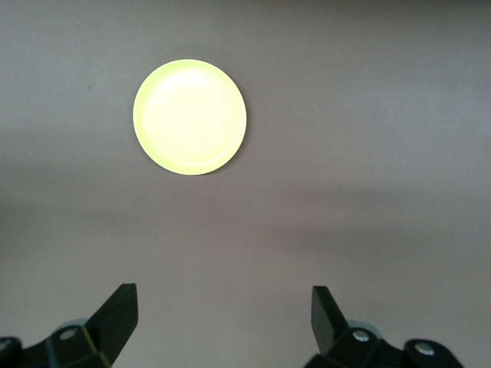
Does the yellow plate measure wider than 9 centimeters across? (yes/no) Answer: yes
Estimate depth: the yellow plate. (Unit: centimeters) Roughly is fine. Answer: 49 centimeters
